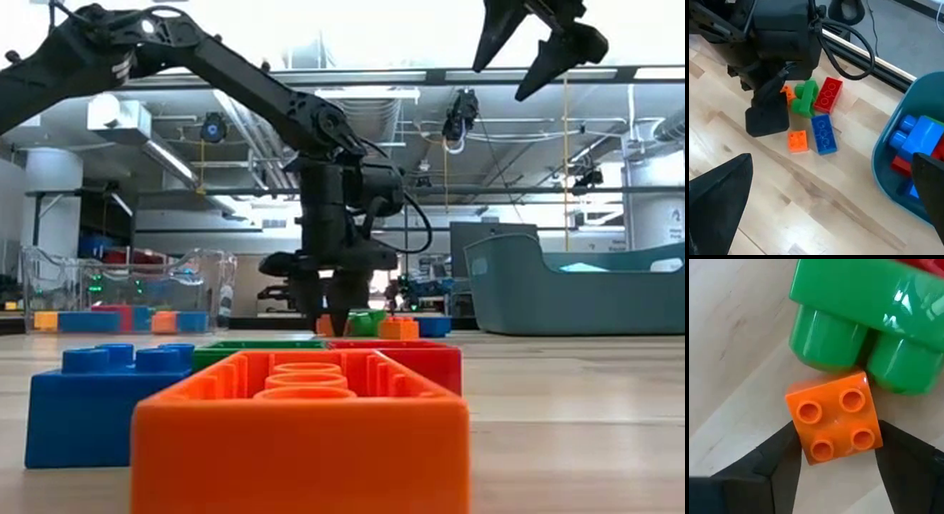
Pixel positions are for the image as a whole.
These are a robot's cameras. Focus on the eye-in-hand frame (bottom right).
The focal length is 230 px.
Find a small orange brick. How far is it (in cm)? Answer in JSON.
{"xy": [835, 416], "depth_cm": 8.9}
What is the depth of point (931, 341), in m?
0.07
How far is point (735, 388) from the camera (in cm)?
11.0
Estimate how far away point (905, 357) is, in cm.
7.7
